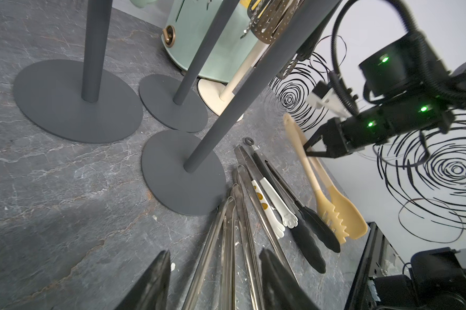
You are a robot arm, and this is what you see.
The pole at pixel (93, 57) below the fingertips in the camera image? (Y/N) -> N
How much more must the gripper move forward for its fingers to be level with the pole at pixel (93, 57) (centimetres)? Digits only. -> 16.2
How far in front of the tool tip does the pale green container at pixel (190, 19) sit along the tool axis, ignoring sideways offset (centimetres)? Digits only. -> 35.2
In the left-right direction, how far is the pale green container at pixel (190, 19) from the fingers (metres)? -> left: 0.046
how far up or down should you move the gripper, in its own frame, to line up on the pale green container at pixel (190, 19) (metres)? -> up: 0.154
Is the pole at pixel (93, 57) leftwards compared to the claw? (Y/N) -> Y
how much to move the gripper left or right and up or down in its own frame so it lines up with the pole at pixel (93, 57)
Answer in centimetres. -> left: 13.6 and up: 9.0
